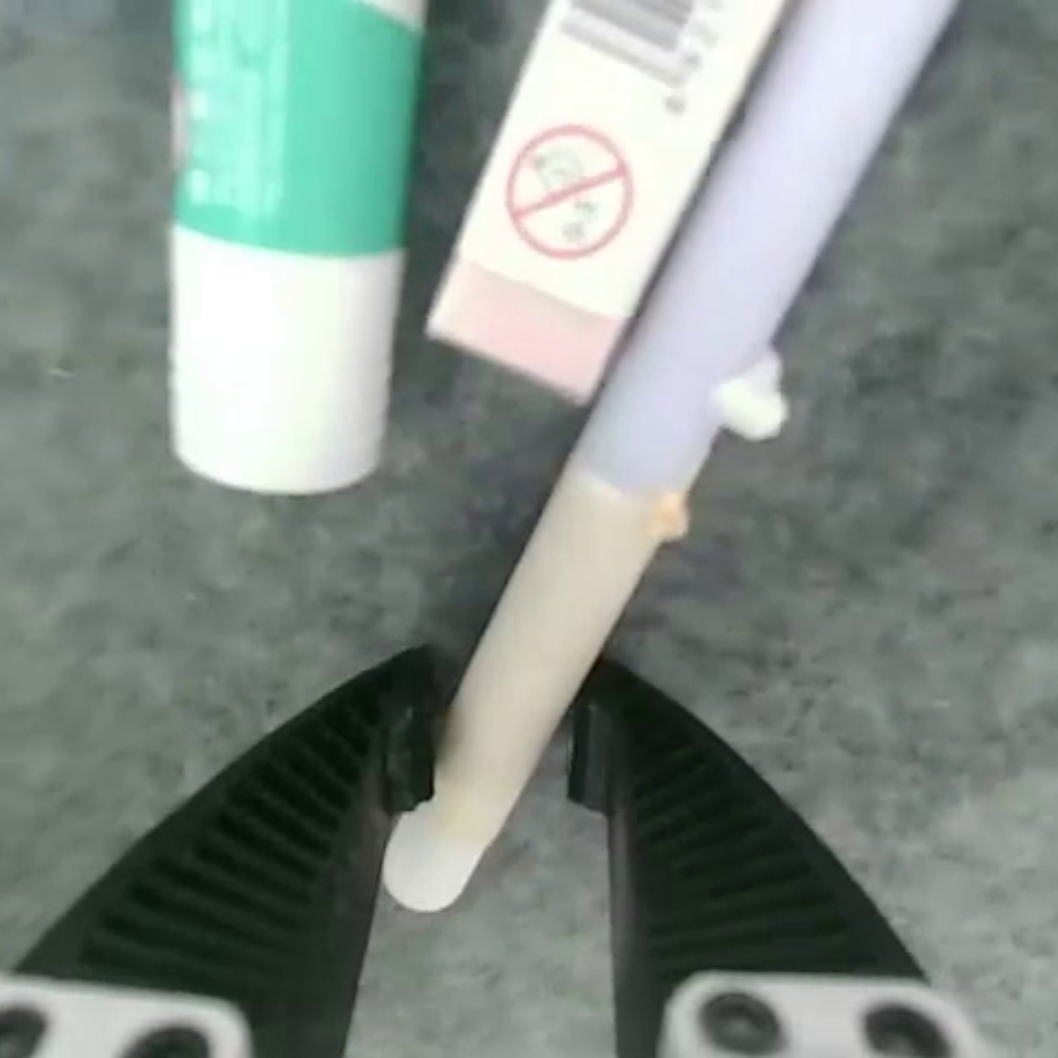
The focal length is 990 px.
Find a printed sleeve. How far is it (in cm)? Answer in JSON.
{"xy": [609, 177], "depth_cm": 8.1}
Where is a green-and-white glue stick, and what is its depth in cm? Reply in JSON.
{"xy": [285, 221], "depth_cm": 8.2}
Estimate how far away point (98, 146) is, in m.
0.097
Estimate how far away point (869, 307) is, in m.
0.100
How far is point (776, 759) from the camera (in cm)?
12.5
